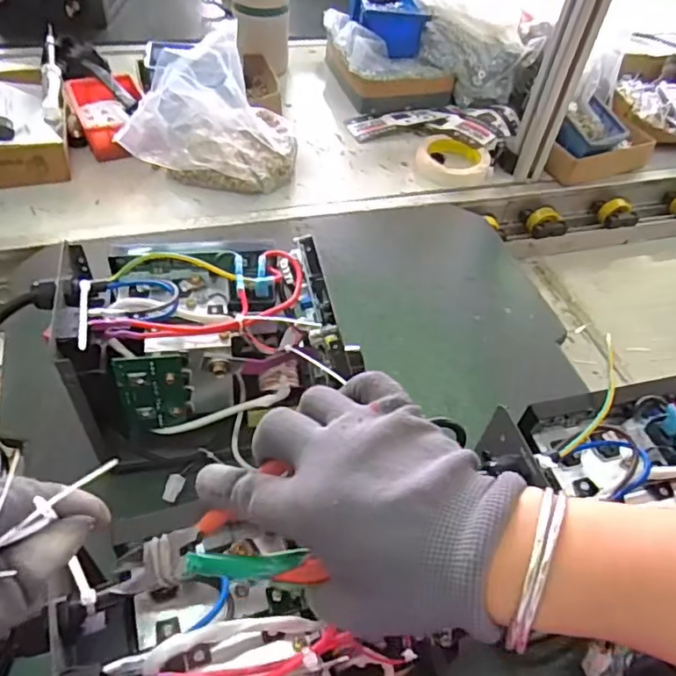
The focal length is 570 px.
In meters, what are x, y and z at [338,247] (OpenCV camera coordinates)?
(0.001, -0.113, 0.712)

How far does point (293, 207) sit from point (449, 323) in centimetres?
27.2

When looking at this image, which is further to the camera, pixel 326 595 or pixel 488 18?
pixel 488 18

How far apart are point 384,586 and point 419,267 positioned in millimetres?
522

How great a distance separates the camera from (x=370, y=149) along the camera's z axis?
86.5 cm

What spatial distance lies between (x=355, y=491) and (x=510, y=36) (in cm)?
90.8

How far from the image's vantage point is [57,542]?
226mm

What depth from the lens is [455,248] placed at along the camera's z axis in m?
0.728

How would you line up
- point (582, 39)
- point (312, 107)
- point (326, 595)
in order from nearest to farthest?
1. point (326, 595)
2. point (582, 39)
3. point (312, 107)

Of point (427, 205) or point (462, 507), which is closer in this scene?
point (462, 507)

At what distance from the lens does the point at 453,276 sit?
2.284 ft

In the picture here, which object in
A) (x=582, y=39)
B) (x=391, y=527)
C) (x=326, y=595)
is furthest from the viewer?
(x=582, y=39)

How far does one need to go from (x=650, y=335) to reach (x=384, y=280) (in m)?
0.385

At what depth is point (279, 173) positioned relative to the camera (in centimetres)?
76.2

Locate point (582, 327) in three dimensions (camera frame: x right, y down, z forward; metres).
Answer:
(0.334, -0.015, 0.781)

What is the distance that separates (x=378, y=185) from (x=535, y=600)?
68.1 cm

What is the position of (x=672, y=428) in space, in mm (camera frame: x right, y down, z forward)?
(228, 62, 390)

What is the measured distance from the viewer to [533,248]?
0.844 m

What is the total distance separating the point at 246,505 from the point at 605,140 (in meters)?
0.817

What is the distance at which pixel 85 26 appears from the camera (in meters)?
1.038

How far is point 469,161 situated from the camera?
2.731 ft

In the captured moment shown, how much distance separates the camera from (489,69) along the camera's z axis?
910mm

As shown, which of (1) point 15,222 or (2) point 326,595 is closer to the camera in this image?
(2) point 326,595
